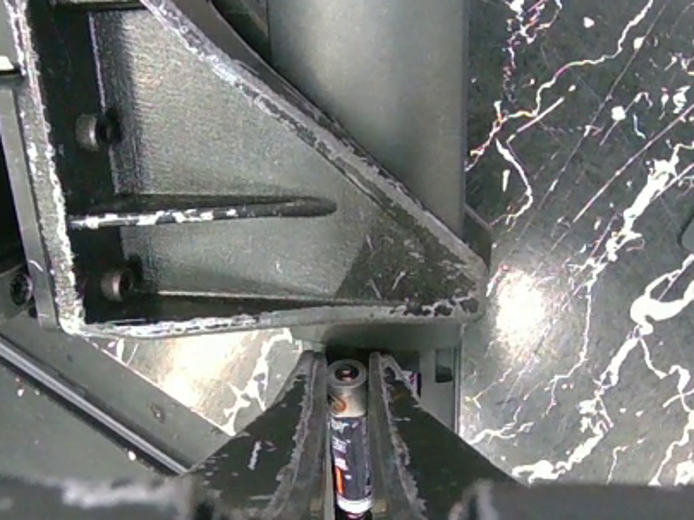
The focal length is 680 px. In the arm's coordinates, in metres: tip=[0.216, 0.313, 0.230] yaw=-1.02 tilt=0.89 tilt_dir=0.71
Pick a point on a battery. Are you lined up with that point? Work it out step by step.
Battery: at (351, 460)
Going straight down, the gripper lands at: (350, 372)
Error right in the image ≈ -0.001 m
Error up in the image ≈ -0.021 m
Image right, in the arm's axes = (cos(yaw), sin(yaw)) = (cos(-1.02), sin(-1.02)) = (0.523, -0.852)
Image up, in the arm's axes = (-sin(yaw), cos(yaw)) = (0.852, 0.523)
Move = error right · image right + error up · image up = -0.001 · (0.523, -0.852) + (-0.021) · (0.852, 0.523) = (-0.018, -0.010) m
Target = tip + move = (0.216, 0.313) + (-0.018, -0.010) = (0.198, 0.303) m
Distance to move = √((-0.018)² + (-0.010)²) = 0.021 m
Lined up (within 0.02 m)? 0.021 ≥ 0.02, so no
